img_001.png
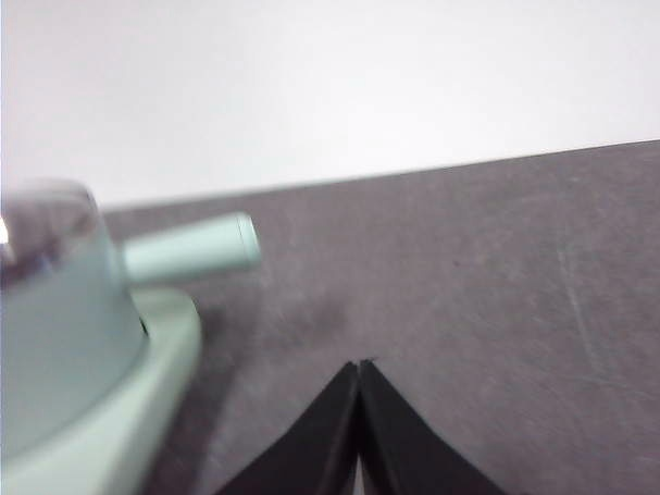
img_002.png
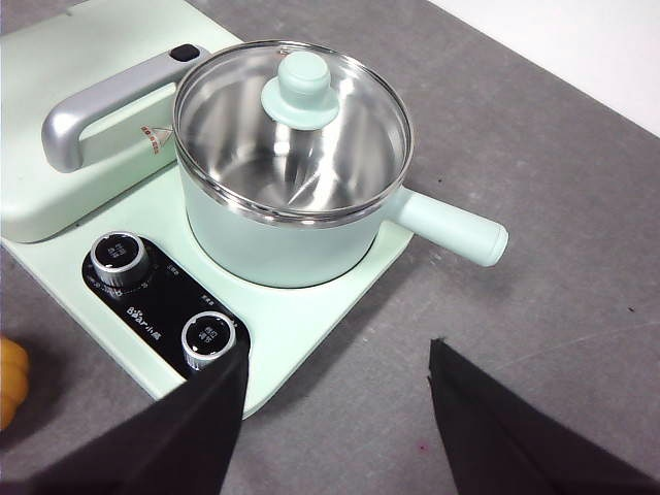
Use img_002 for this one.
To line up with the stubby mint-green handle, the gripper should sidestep right.
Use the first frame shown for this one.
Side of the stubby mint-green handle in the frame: left.
